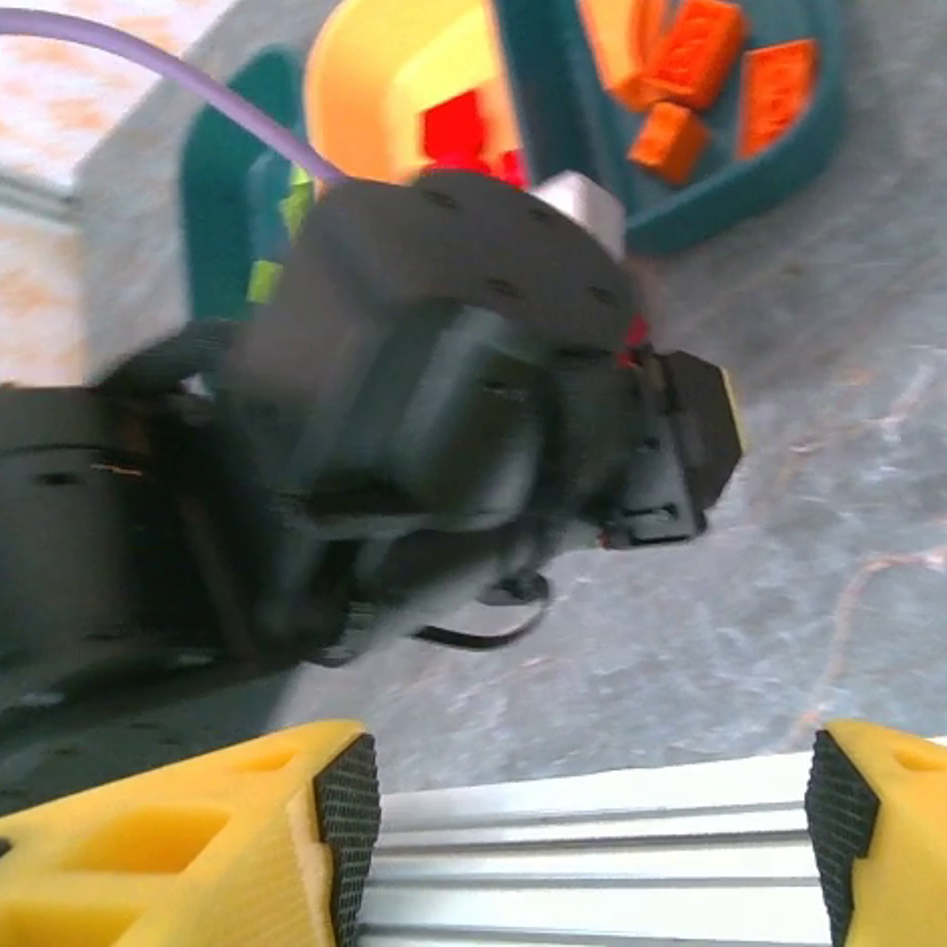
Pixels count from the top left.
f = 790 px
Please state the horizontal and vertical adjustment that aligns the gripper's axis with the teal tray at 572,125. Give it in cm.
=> 0.9 centimeters to the left, 4.8 centimeters up.
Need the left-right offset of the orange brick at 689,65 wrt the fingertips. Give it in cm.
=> 5.2 centimeters to the right.
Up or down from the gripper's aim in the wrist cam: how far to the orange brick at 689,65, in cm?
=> 7.9 centimeters up.
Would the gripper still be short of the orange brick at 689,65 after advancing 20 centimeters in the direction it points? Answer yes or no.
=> Yes.
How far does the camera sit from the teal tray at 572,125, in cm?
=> Around 45.5 centimeters.
